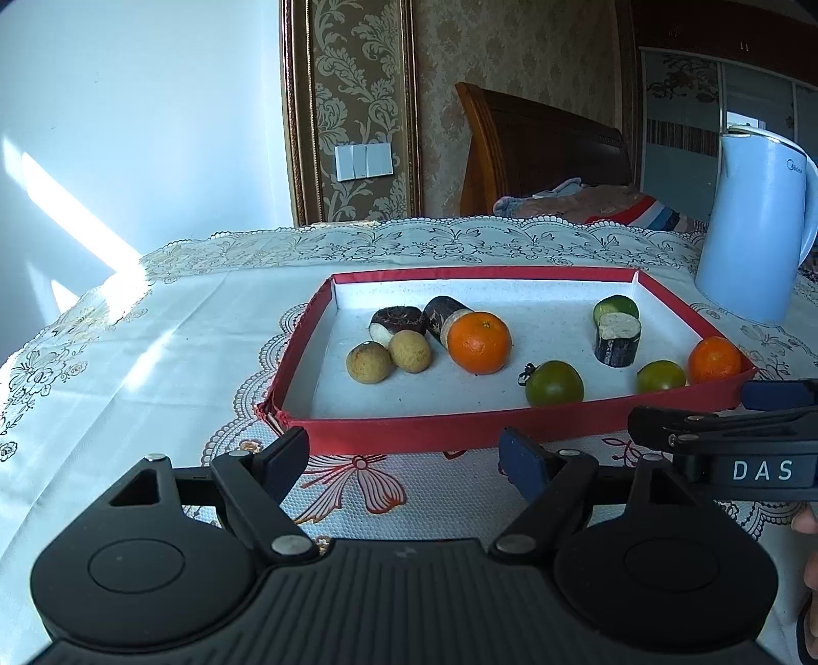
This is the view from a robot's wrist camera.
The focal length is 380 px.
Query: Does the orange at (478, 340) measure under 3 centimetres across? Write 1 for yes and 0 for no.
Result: 0
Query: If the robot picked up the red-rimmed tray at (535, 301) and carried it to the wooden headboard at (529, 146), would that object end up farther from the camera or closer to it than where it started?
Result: Farther.
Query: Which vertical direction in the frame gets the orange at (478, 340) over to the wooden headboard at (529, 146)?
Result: Up.
